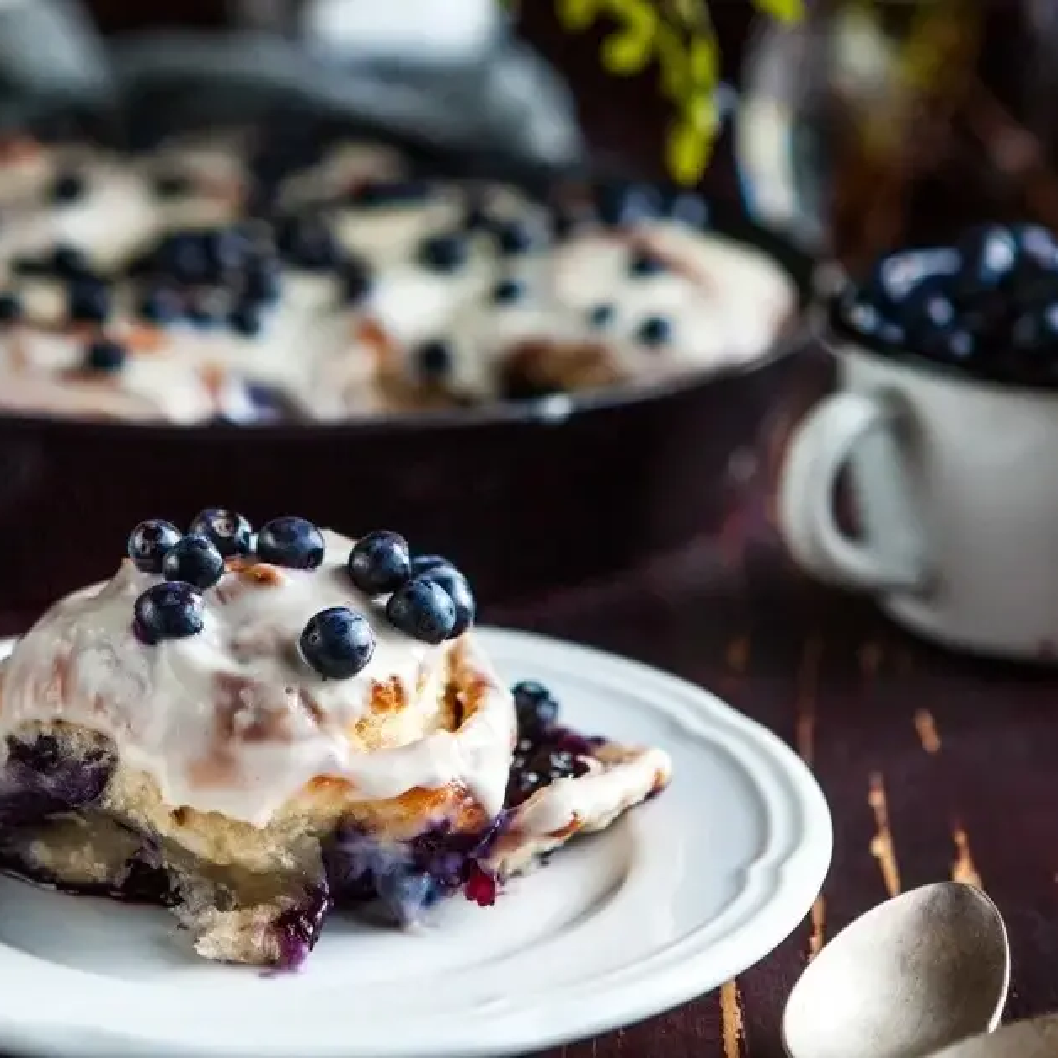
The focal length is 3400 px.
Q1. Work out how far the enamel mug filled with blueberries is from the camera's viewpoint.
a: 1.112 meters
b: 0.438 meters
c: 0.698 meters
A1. c: 0.698 meters

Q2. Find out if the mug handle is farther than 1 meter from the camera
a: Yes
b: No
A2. b: No

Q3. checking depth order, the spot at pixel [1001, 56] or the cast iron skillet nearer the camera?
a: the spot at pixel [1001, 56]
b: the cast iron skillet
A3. b: the cast iron skillet

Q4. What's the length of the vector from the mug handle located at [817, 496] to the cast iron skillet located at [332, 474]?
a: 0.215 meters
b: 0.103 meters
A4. b: 0.103 meters

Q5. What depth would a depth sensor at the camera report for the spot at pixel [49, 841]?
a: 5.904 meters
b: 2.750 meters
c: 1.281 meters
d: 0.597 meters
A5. d: 0.597 meters

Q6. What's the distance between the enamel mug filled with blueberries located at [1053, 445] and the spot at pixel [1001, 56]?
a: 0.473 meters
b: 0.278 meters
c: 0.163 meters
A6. b: 0.278 meters

